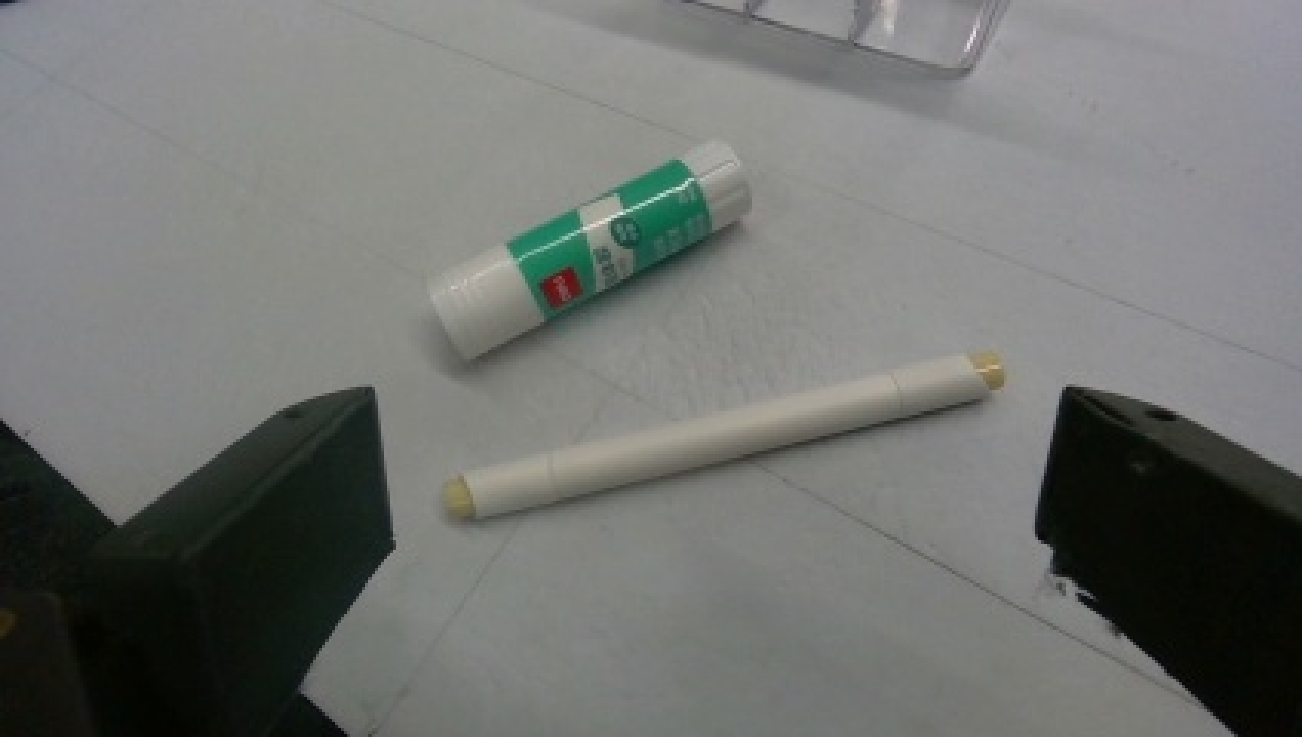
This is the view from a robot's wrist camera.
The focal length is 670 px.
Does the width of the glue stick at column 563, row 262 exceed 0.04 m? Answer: no
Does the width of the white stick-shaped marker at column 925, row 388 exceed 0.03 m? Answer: no
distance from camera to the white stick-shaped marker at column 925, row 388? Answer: About 17.1 cm from the camera.
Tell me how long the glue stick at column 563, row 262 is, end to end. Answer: About 9.7 cm, I think.
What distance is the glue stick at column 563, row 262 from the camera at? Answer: Looks like 18.7 cm.
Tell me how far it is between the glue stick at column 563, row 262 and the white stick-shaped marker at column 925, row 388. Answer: I get 10.3 cm.
